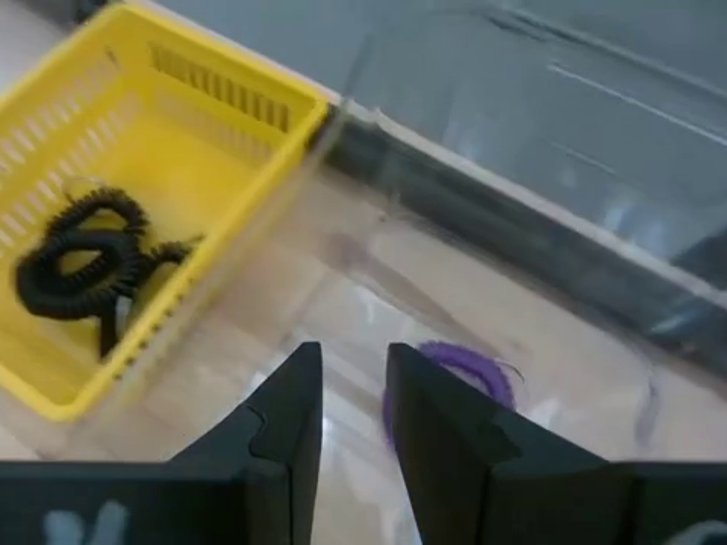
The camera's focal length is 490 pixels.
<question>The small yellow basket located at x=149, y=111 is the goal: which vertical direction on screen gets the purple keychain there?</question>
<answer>up</answer>
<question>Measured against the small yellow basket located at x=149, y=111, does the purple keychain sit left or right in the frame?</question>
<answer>right</answer>
